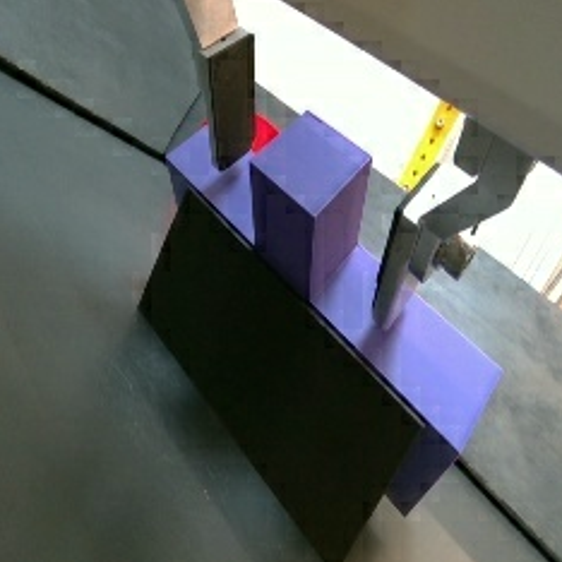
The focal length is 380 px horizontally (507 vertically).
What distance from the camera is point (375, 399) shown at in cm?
12.4

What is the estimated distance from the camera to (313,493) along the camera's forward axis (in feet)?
0.426

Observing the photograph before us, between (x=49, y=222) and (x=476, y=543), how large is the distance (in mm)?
270

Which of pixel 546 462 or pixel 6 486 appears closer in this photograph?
pixel 6 486

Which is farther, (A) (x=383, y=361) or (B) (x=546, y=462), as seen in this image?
(B) (x=546, y=462)

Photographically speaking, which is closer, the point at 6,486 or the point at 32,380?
the point at 6,486

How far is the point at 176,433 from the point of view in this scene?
0.417ft

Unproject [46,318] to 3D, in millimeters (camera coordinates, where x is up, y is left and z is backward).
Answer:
(-10, 81, -129)

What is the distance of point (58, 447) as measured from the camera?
0.095 metres

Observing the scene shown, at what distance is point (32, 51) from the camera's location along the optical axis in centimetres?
34.7

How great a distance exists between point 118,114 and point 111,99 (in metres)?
0.013

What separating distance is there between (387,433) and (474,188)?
6.3cm

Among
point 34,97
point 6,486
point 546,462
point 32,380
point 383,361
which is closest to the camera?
point 6,486

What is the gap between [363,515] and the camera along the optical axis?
0.122 meters

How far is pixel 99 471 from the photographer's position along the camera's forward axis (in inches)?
3.82

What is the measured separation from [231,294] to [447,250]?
0.266 feet

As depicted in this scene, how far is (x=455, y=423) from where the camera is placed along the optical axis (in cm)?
11.9

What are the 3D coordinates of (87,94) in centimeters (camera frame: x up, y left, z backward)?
(14.7, 20.4, -39.6)

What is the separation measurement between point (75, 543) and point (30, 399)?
3.6 cm

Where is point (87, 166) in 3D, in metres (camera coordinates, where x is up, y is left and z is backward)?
(0.065, 0.147, -0.284)

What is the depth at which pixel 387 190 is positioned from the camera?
1.550ft

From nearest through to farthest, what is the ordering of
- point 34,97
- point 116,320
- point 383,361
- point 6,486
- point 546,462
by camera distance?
point 6,486 → point 383,361 → point 116,320 → point 546,462 → point 34,97

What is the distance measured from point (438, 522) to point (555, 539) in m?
0.151
